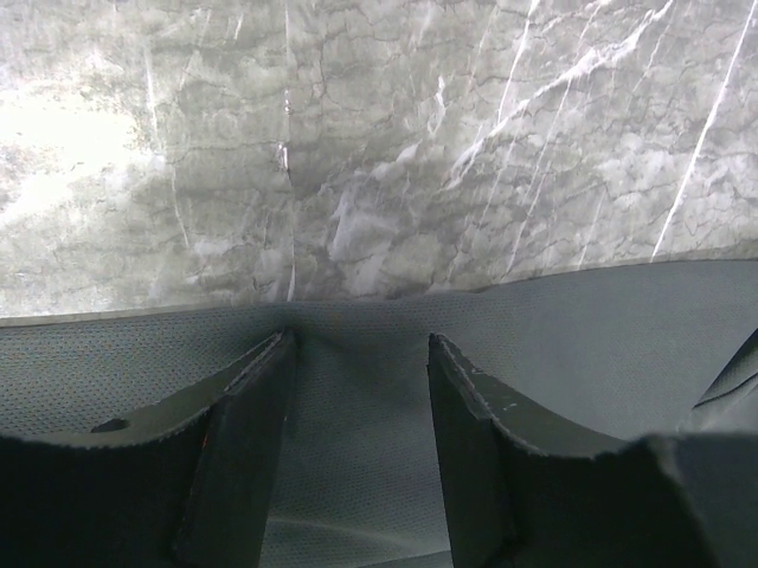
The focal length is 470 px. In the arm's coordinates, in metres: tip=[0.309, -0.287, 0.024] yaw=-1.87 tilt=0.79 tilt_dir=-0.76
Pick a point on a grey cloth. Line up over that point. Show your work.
Grey cloth: pixel (624, 348)
Going straight down, the gripper lands at: (347, 333)
Offset right in the image ≈ 0.138 m
Offset up in the image ≈ -0.023 m
Image right, in the arm's axes = (cos(yaw), sin(yaw)) = (cos(-1.87), sin(-1.87)) = (-0.295, -0.956)
Image up, in the arm's axes = (-sin(yaw), cos(yaw)) = (0.956, -0.295)
Move = offset right × image right + offset up × image up = 0.138 × (-0.295, -0.956) + (-0.023) × (0.956, -0.295) = (-0.063, -0.125) m
Target = tip + move = (0.309, -0.287) + (-0.063, -0.125) = (0.246, -0.412) m
Distance to move = √((-0.063)² + (-0.125)²) = 0.140 m
Lined up to begin with (within 0.02 m)? 0.140 ≥ 0.02, so no
